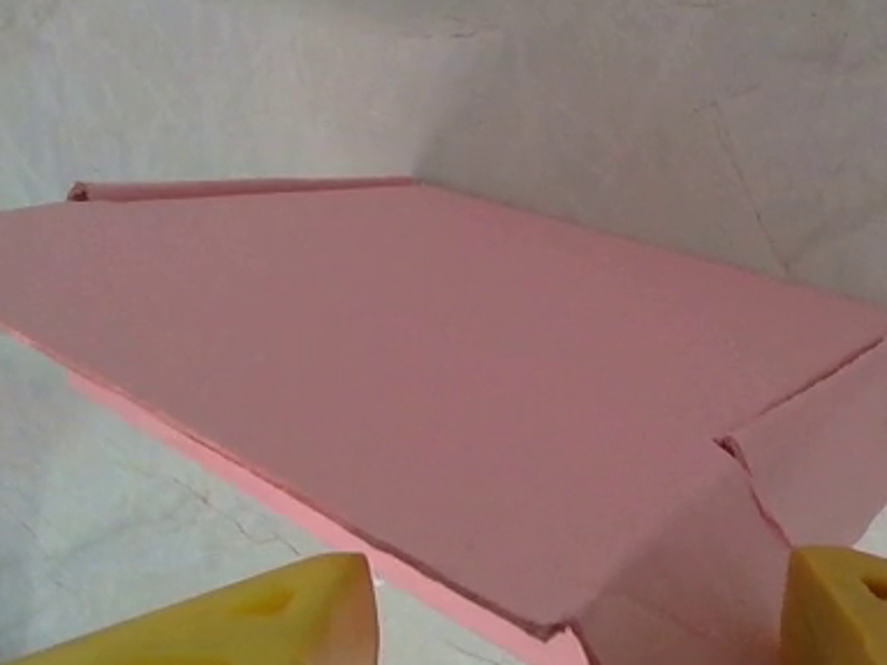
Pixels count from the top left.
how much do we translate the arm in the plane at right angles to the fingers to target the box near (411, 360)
left: 22 millimetres, up: 6 millimetres

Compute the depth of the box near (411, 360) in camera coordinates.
123 millimetres

